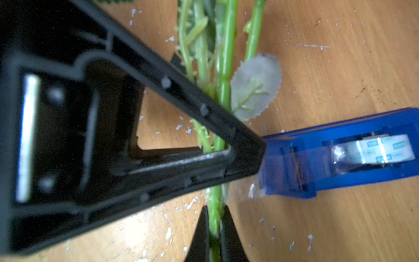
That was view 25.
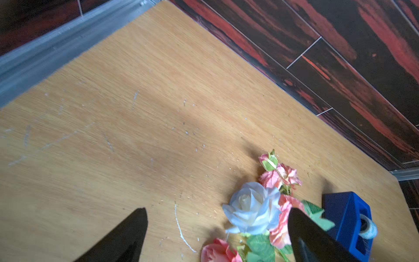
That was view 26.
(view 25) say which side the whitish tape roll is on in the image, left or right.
right
